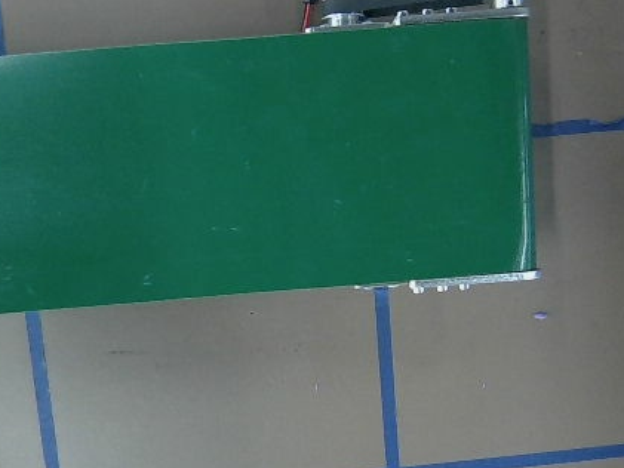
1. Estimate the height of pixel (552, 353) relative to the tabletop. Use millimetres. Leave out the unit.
0
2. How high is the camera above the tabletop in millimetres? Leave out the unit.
477
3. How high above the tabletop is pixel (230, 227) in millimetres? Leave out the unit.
66
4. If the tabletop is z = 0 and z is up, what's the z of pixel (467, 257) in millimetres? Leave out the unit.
66
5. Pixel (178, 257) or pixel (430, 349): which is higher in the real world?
pixel (178, 257)
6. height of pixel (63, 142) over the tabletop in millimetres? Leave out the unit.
66
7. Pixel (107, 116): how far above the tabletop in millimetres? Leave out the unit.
66
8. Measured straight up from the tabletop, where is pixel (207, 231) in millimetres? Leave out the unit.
66
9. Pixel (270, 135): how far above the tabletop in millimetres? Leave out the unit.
66
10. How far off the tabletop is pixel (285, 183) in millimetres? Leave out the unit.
66
